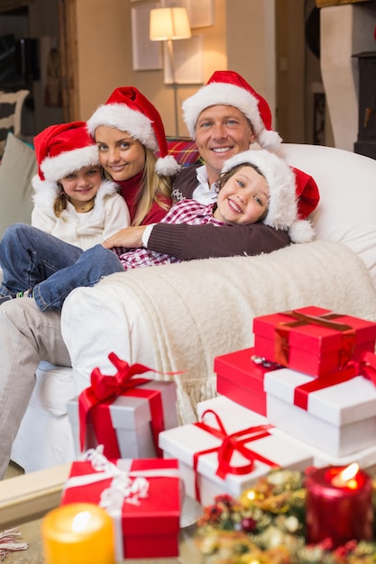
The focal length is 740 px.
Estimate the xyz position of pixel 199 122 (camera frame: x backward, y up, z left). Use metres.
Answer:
(-2.37, 0.51, -0.04)

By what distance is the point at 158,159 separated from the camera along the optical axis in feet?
8.10

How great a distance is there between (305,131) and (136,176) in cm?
457

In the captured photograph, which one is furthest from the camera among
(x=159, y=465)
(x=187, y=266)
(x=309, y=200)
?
(x=309, y=200)

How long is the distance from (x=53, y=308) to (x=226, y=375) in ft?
2.38

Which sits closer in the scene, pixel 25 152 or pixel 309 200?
pixel 309 200

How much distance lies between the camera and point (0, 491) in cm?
114

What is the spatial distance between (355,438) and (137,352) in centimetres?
58

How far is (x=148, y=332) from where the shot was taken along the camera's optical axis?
1595 millimetres

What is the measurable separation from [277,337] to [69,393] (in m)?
0.80

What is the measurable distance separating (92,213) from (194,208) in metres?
0.40

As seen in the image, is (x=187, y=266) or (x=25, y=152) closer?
(x=187, y=266)

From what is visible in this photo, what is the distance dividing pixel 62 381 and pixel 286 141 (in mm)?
4875

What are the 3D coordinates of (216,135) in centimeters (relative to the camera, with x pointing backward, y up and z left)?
(-229, 45, -9)

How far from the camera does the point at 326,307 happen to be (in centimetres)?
183

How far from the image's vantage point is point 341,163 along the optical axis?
2297mm

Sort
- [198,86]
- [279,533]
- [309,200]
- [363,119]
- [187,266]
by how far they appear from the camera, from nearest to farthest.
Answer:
1. [279,533]
2. [187,266]
3. [309,200]
4. [363,119]
5. [198,86]

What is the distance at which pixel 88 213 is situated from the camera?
8.00 ft

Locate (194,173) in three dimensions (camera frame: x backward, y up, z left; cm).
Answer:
(-241, 35, -2)

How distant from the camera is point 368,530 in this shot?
811mm

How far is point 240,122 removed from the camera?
2342mm

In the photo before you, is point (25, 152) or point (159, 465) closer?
point (159, 465)

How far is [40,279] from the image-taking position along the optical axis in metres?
2.16
